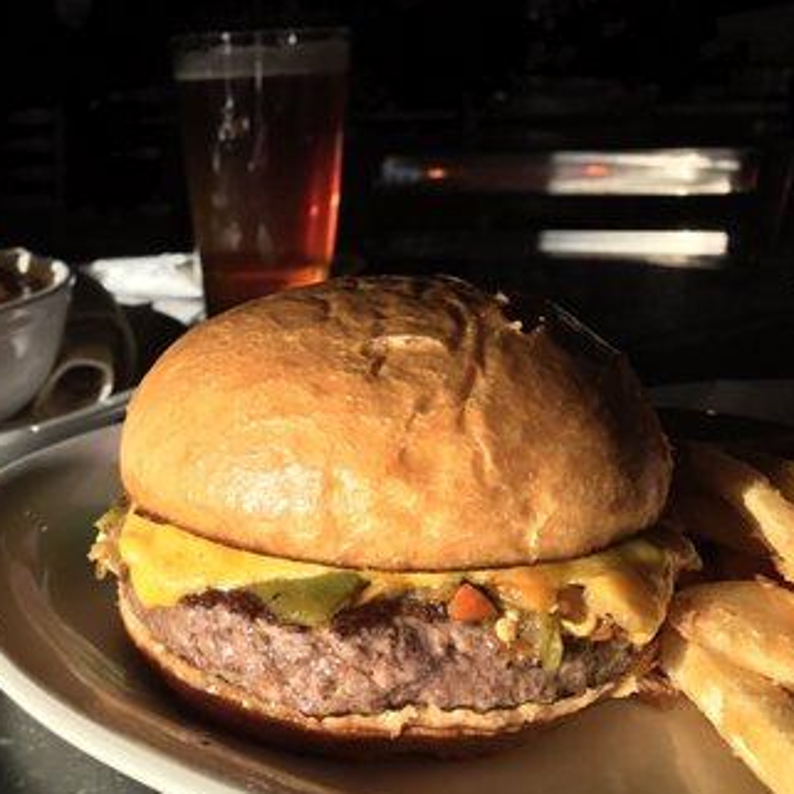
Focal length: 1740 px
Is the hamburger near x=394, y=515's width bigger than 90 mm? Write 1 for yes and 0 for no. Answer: 1
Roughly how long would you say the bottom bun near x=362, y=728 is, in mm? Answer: Looks like 105 mm.
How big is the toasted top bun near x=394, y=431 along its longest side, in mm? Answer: 120 mm end to end.
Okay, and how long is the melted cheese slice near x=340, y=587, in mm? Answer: Roughly 119 mm.
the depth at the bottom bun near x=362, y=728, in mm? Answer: Approximately 378 mm.
